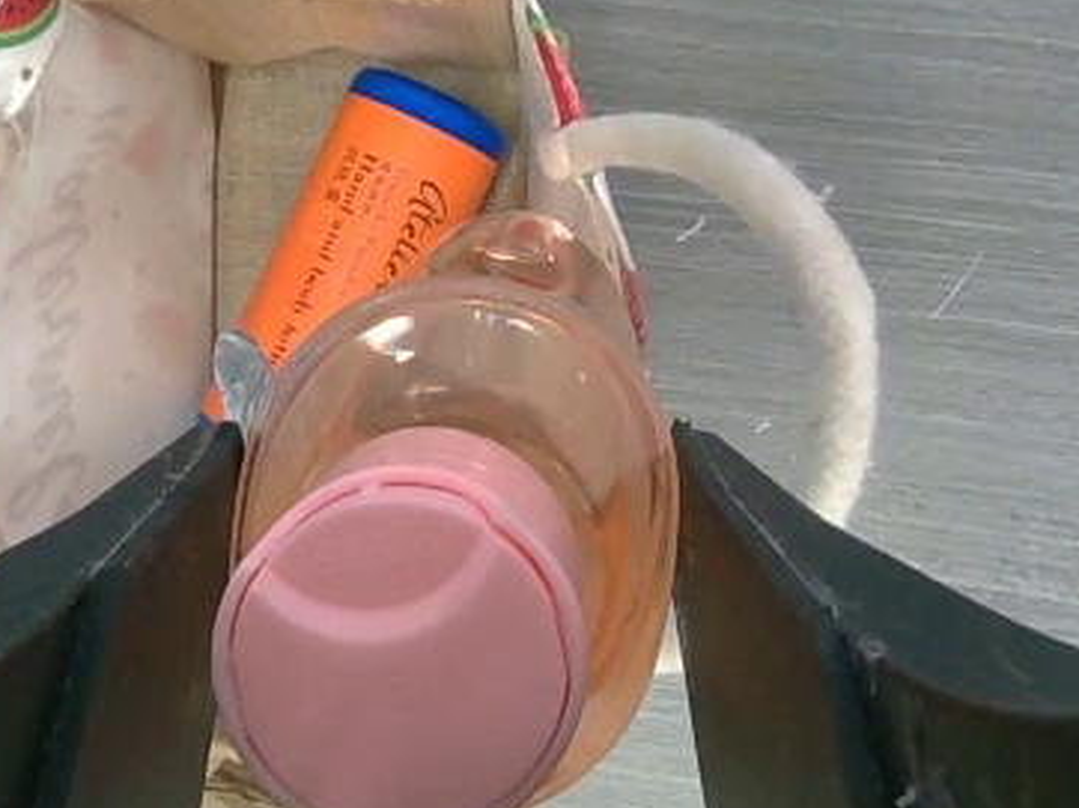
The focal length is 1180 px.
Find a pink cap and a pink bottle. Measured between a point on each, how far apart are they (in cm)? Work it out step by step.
Pink cap: pixel (403, 621), depth ≈ 10.3 cm
Pink bottle: pixel (457, 517), depth ≈ 10.4 cm
Offset in the image plane ≈ 1.0 cm
Depth offset = 10.4 − 10.3 = 0.1 cm
Straight-line distance = √(offset in the image plane² + depth offset²) = √(1.0² + 0.1²) = 1.0 cm
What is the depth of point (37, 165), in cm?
31.5
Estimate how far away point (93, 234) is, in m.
0.345
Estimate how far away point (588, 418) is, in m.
0.136
